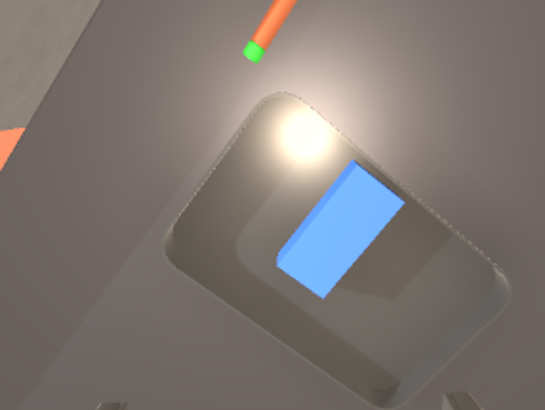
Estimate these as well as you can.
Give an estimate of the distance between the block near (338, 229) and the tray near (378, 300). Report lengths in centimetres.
~7.2 cm

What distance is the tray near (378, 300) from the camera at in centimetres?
Around 34.4 cm.

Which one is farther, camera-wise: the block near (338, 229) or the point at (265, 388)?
Probably the point at (265, 388).

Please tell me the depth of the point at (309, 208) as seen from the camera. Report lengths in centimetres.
Maybe 33.2 cm.

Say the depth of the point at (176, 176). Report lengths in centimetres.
The depth is 33.5 cm.

